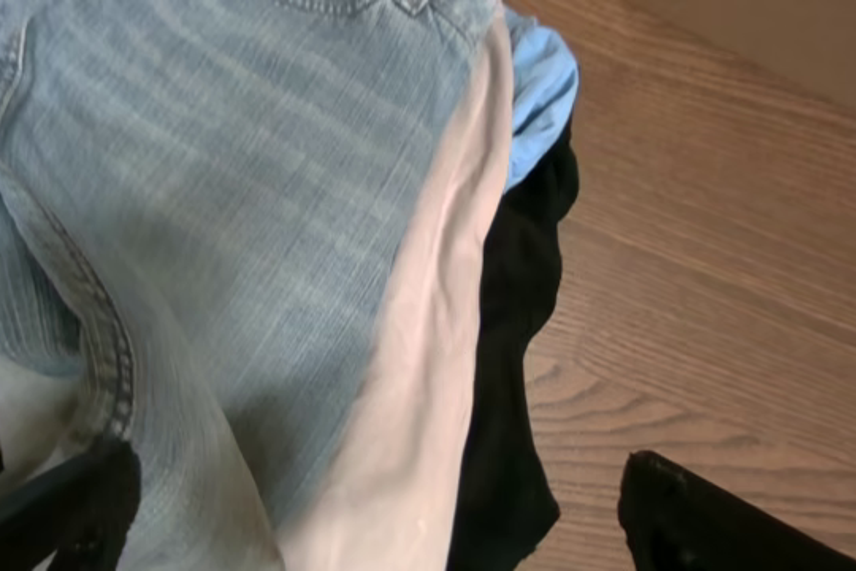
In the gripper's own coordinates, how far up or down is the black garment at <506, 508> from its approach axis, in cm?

You'd move 15.5 cm down.

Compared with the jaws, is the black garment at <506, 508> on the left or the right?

Right, that's it.

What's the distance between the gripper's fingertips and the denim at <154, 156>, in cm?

Roughly 18.6 cm.

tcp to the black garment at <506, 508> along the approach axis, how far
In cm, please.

12.4 cm ahead.

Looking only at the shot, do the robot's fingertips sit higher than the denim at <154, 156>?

No.

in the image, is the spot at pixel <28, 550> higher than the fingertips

No.

